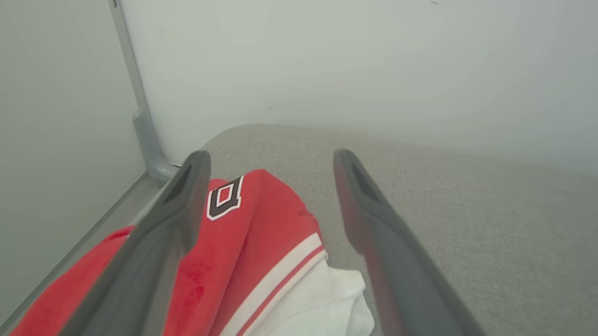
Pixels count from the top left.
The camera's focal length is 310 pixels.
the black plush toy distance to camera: Not visible.
the spot at pixel 518,314 depth (from camera): 9.9 inches.
the spot at pixel 570,146 depth (from camera): 20.9 inches.
pixel of the grey metal post: 129,57
